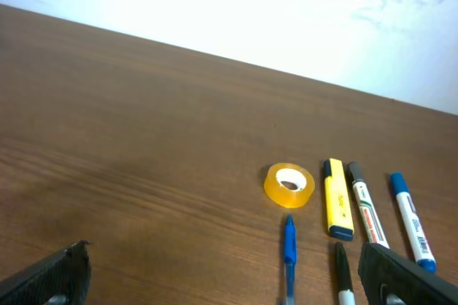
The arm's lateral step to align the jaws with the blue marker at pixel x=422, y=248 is 7.7 inches to the right.
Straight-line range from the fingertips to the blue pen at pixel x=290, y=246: 7.3 inches.
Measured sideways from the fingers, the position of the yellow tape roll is 2.7 inches to the right.
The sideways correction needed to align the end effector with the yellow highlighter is 4.6 inches to the right.
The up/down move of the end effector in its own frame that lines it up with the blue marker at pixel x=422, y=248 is 5.2 inches down.
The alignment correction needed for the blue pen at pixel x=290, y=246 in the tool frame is 2.3 inches to the right and 4.6 inches down.
